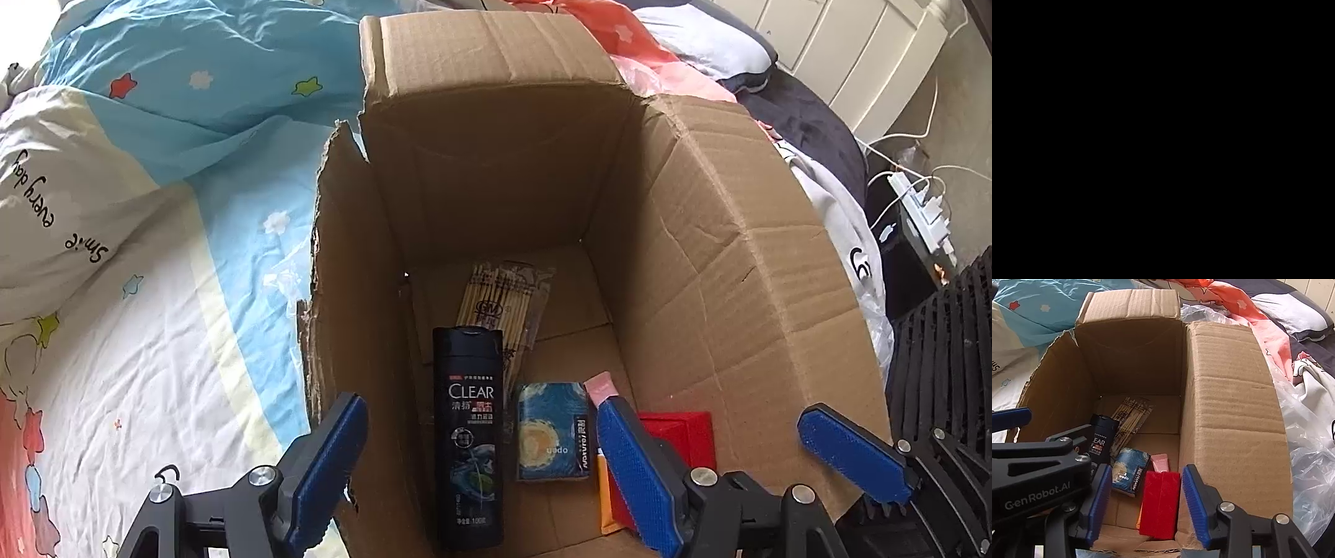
> Tell me how far it is between the point at [1176, 492] and the red rectangular box at [1160, 504]. Give it in cm. Format: JSON
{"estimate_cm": 2.0}
> Tell me how far it is between the point at [1064, 299] and the point at [1222, 419]. Give it in cm. Format: JSON
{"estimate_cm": 49.6}
> Tell me how far it is between the point at [1153, 397] and the point at [1228, 371]. Give it in cm. Format: JSON
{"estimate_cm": 19.3}
